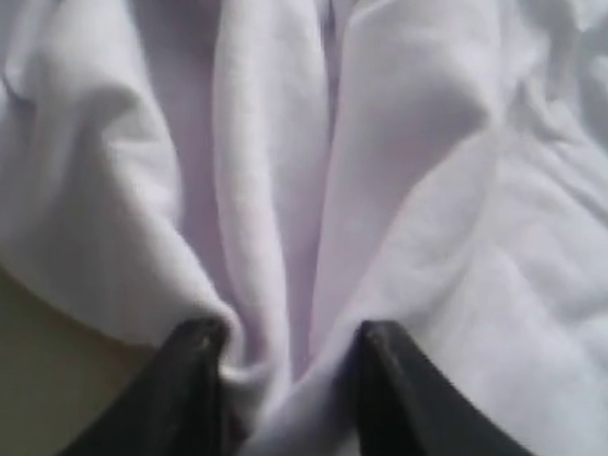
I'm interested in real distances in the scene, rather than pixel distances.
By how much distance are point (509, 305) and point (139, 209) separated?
104mm

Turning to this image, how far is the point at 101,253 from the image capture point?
13.5 centimetres

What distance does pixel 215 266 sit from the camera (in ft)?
0.44

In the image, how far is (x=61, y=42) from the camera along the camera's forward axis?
0.14 metres

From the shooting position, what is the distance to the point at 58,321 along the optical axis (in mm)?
156

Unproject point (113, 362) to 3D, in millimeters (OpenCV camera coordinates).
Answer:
(-42, 29, 157)

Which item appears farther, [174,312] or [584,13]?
[584,13]

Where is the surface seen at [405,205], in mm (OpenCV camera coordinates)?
(19, -4, 134)

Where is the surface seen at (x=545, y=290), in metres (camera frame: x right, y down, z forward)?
(0.064, 0.017, 0.194)

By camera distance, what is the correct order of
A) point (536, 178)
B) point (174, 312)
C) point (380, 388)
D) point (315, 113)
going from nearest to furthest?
point (380, 388) → point (174, 312) → point (315, 113) → point (536, 178)

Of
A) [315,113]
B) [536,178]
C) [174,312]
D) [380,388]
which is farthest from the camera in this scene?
[536,178]

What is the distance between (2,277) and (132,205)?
0.05 meters

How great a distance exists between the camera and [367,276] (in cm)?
12.6

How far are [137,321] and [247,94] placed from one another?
4.9cm

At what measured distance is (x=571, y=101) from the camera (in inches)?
8.84

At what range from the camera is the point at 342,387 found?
0.389 feet

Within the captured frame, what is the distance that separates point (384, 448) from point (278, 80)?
0.08 metres

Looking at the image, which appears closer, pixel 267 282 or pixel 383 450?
pixel 383 450

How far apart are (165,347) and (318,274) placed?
1.61 inches

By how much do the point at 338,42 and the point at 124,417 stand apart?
10.5 cm

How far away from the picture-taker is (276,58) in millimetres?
147

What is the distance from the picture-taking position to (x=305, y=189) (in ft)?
0.47

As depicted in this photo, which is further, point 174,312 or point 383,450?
point 174,312
